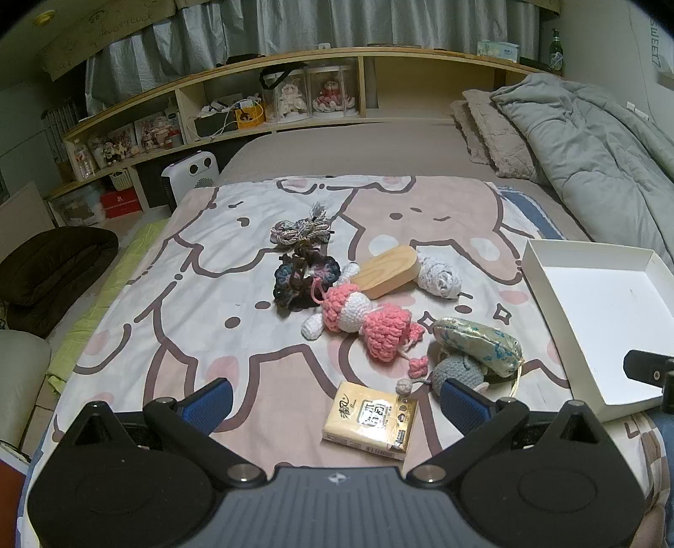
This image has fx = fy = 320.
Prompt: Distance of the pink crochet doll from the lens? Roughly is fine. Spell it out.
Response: thirteen inches

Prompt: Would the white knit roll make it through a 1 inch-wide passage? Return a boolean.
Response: false

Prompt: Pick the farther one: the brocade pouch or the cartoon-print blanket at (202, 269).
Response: the cartoon-print blanket

